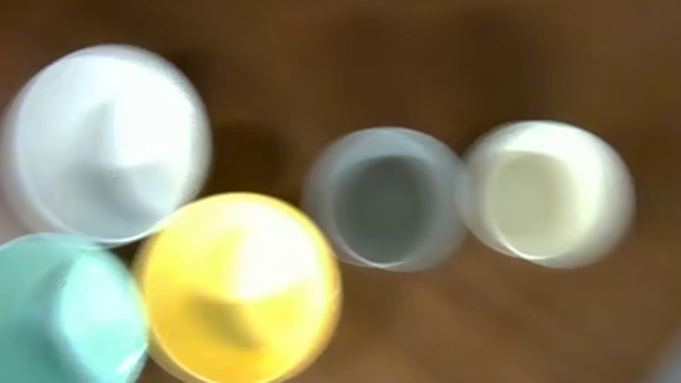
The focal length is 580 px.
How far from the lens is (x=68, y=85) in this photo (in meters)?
0.411

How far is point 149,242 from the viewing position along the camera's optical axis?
1.374 ft

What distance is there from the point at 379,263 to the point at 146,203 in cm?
16.6

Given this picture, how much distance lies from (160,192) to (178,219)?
4.5 centimetres

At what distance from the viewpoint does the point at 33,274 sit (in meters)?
0.398

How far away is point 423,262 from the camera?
40.4 cm

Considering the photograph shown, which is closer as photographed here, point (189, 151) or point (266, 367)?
point (266, 367)

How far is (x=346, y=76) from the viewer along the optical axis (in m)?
0.421

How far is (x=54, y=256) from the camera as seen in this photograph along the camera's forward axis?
39.5 cm

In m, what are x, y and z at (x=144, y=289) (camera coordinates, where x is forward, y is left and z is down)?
(0.374, 0.121, 0.062)

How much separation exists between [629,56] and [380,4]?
0.592 ft

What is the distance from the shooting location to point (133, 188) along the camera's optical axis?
423 mm

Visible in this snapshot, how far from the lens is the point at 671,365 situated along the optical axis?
14.92 inches

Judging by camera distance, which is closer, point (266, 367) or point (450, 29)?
point (266, 367)

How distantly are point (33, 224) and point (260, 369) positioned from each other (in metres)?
0.195

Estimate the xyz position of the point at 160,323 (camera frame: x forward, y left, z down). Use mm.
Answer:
(377, 113, 84)

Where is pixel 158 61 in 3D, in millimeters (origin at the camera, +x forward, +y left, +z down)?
(435, 127, -91)

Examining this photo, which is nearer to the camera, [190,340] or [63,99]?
[190,340]

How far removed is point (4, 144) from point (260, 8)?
20.5 centimetres

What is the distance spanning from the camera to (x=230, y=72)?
42.9 cm

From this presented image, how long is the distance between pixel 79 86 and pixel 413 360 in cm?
29.2
